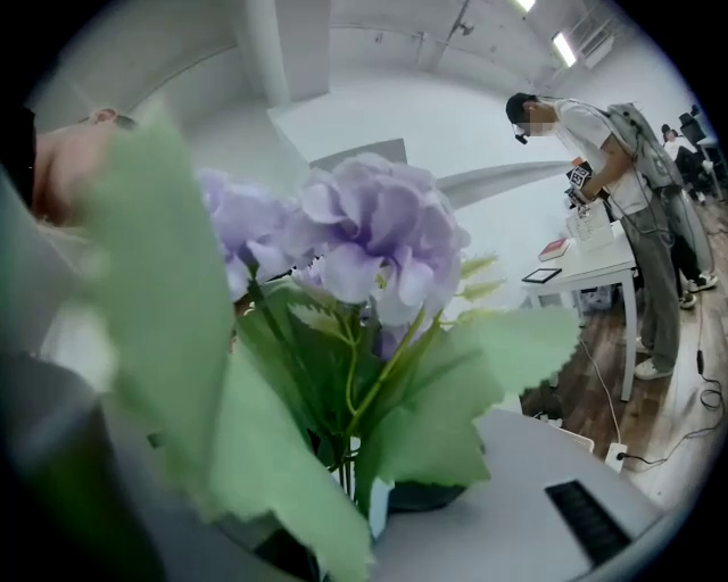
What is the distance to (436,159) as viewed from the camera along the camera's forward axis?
2.626 feet

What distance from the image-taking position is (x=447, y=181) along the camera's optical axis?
829 millimetres

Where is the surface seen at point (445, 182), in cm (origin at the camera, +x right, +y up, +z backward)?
(48.0, 67.4, -83.3)

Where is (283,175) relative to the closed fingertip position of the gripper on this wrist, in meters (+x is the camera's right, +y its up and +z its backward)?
(-0.369, 0.641, -0.573)

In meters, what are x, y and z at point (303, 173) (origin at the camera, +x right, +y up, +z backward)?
(-0.241, 0.509, -0.589)

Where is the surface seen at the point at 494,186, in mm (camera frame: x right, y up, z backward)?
(1039, 882, -1024)

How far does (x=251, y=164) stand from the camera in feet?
2.183

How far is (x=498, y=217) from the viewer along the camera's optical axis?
38.59 inches

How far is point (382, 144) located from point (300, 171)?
34.8 centimetres

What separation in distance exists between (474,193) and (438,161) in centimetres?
40.2

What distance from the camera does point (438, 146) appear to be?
2.705ft

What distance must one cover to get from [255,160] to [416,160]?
868 millimetres

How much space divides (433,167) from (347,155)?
565 millimetres

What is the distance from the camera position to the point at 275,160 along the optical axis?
0.683 metres

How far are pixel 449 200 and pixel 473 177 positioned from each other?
0.929ft

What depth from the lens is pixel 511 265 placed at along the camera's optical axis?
0.919m

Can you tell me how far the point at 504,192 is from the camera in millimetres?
1031

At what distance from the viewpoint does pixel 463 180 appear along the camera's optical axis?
0.891m

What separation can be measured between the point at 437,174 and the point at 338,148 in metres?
0.583
